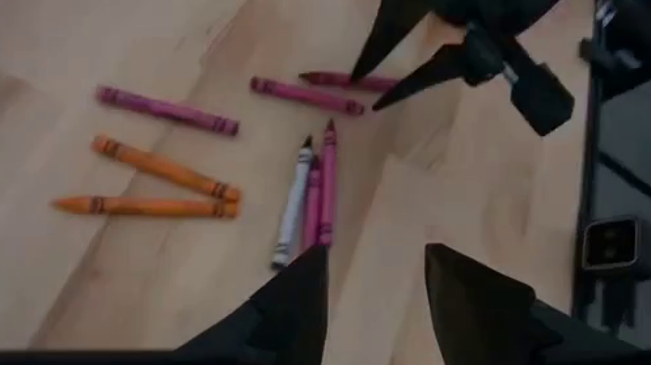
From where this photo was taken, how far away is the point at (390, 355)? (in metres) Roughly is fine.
0.26 m or so.

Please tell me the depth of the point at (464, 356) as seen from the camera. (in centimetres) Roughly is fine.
8 cm or so.

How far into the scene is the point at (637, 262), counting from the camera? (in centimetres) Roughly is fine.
Its depth is about 30 cm.

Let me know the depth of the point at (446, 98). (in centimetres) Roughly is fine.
About 35 cm from the camera.

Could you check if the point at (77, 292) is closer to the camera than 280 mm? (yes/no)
Yes

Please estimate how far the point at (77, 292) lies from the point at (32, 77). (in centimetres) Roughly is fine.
Estimated: 12 cm.

